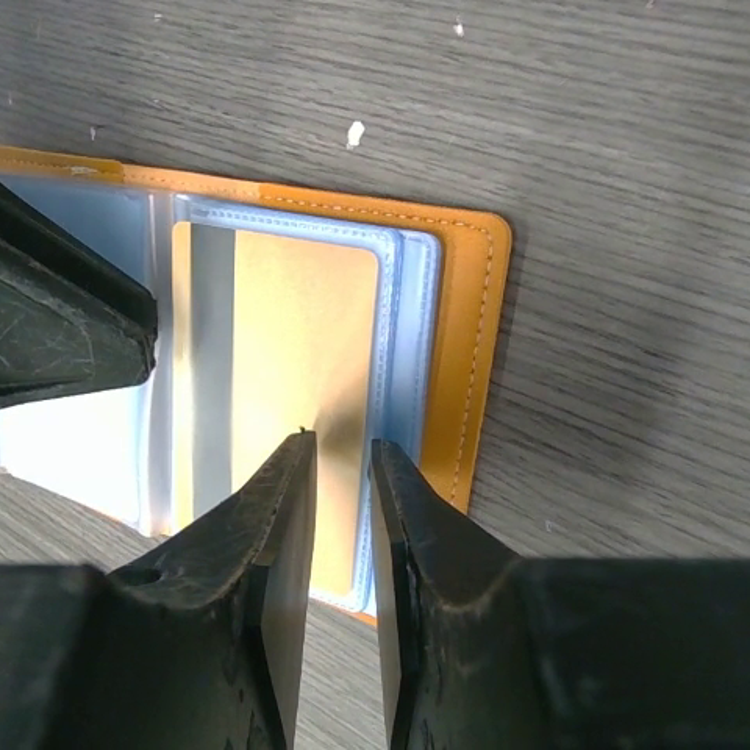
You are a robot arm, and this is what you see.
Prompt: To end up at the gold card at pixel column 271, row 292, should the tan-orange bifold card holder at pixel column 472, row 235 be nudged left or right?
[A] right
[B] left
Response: B

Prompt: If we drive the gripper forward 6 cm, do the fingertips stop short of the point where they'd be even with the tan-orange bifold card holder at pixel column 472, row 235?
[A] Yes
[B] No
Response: B

